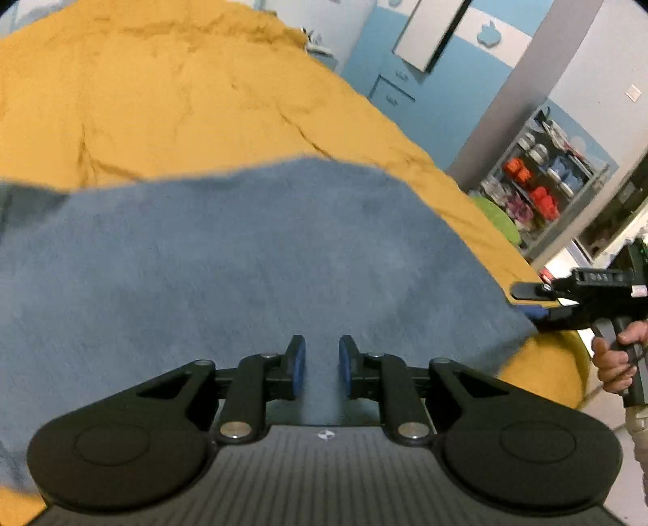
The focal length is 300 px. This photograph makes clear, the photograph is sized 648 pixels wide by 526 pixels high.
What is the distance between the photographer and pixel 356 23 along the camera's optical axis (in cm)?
174.2

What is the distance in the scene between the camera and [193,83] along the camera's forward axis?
0.510 metres

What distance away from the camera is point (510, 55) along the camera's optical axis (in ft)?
3.287

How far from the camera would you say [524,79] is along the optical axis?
1.100 metres

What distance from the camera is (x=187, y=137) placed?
1.245 ft

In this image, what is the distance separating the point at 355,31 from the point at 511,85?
134.8 centimetres

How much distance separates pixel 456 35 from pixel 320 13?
3.316ft

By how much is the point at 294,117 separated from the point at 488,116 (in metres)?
1.285

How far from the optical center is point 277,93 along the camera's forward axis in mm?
588

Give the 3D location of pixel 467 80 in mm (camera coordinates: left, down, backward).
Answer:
(-734, -1008, -1252)

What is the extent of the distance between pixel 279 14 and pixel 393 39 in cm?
79.1

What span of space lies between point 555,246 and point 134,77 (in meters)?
2.137

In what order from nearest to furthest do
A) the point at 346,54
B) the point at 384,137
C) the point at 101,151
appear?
the point at 101,151 → the point at 384,137 → the point at 346,54

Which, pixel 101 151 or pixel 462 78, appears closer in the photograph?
pixel 101 151

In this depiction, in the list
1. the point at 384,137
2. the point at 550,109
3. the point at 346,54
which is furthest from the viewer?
the point at 346,54

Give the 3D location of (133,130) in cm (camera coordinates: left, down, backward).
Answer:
(29.3, -20.9, -35.0)

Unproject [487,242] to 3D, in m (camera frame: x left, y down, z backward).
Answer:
(-0.250, -0.044, -0.433)

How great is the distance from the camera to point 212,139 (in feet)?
1.292

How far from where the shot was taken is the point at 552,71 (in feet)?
3.589

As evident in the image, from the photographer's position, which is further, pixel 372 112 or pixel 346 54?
pixel 346 54

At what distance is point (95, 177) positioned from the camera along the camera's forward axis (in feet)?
0.897

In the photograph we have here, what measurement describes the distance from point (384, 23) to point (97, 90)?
201.7 cm
